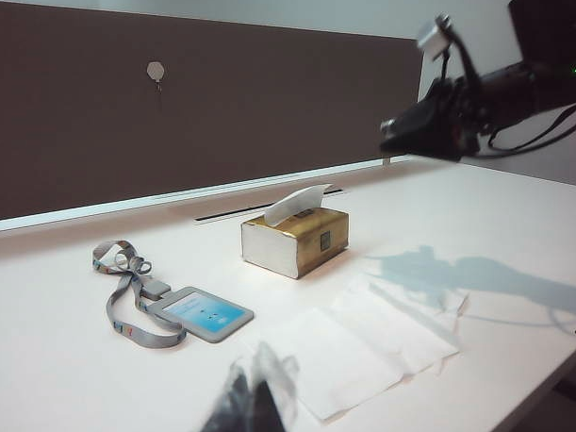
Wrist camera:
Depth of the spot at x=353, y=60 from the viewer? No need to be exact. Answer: 1.04 m.
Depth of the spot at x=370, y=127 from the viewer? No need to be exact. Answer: 1.16 m.
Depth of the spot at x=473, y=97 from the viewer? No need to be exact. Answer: 0.42 m.
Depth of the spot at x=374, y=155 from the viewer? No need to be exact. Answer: 1.21 m.
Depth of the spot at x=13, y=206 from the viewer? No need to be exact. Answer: 0.69 m.
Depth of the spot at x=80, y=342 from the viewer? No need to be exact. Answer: 0.42 m.
